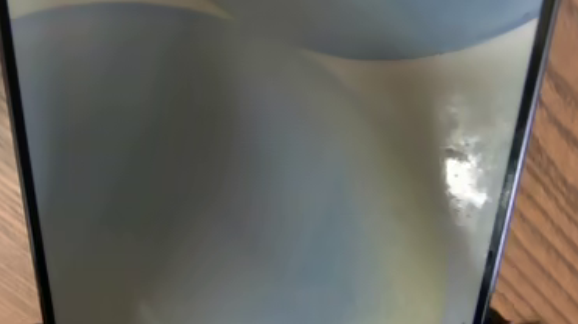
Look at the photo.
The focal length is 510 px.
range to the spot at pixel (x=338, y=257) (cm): 8
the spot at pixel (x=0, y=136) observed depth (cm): 17
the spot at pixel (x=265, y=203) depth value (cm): 8
